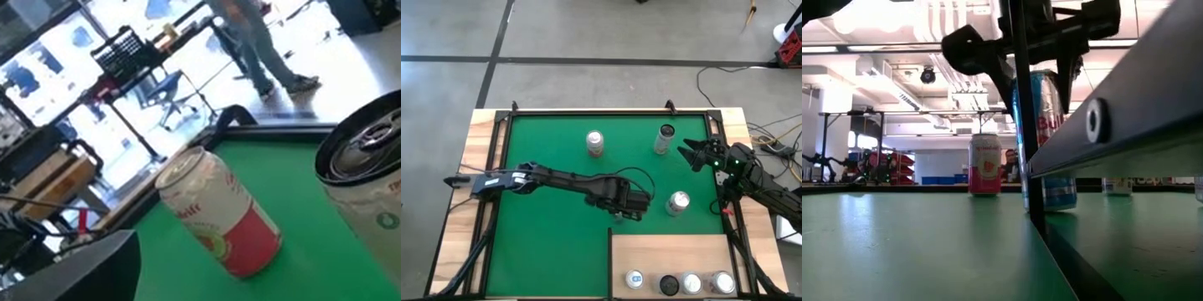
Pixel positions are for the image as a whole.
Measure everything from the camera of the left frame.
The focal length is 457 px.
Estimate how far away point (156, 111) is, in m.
3.442
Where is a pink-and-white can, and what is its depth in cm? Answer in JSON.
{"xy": [222, 214], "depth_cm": 40.3}
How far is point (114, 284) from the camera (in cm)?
9.0
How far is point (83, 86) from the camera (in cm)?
359.3
